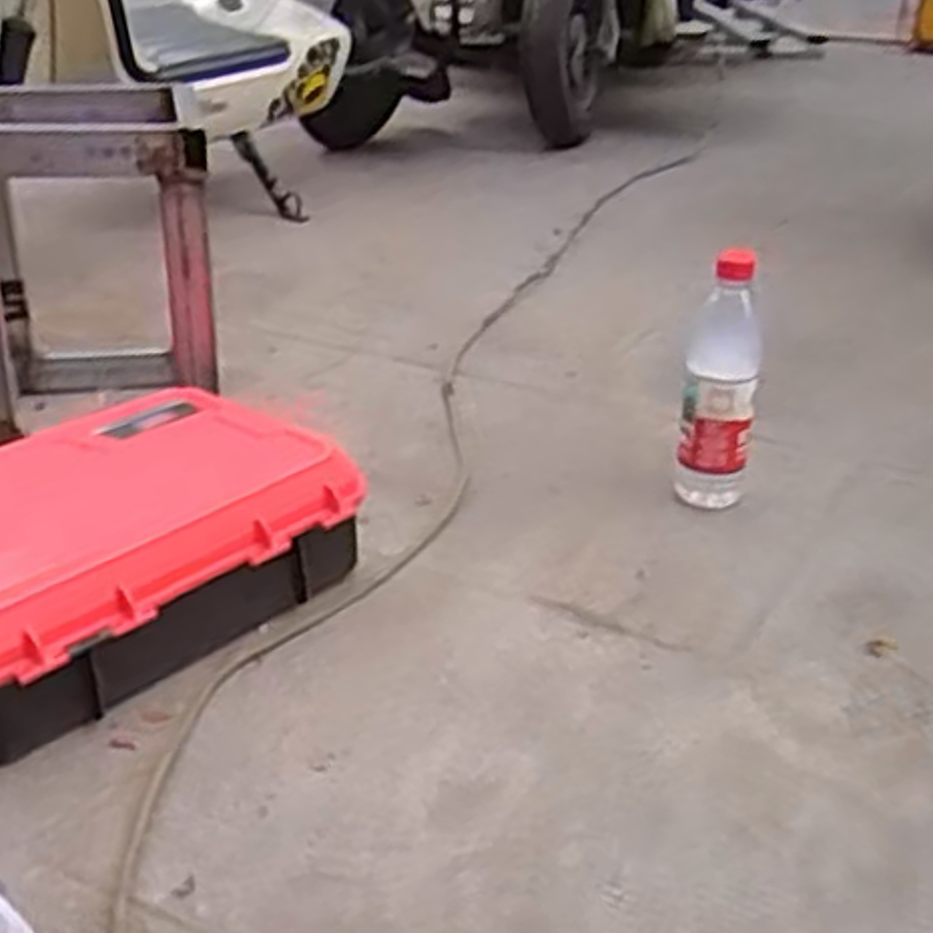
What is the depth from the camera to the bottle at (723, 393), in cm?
112.4
